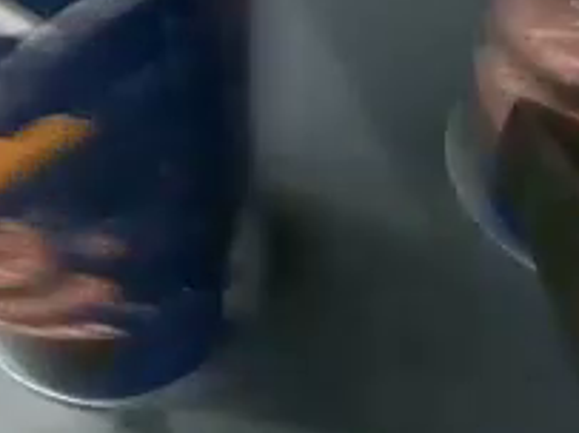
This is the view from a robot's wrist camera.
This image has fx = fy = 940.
Which one is less deep in the scene, pixel (192, 106) or pixel (517, 326)?
Going with pixel (192, 106).
how about pixel (549, 377), is it farther than 10 centimeters from the camera
yes
Measure the straight-line distance from pixel (58, 425) to pixel (38, 129).
I get 10.5 centimeters.
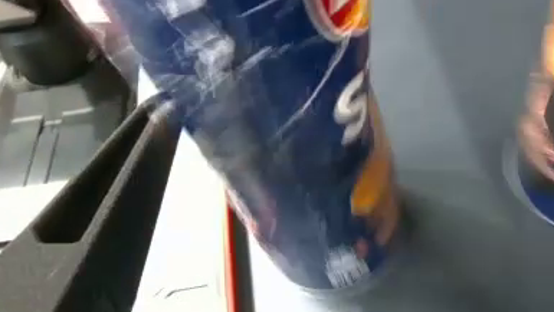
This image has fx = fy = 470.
Which one is less deep in the scene, pixel (422, 68) or pixel (17, 179)?
Going with pixel (422, 68).
how about pixel (410, 259), is it farther than 40 centimeters from the camera
no
Measure the straight-line distance from pixel (17, 179) to pixel (19, 171).
I get 0.8 centimeters.
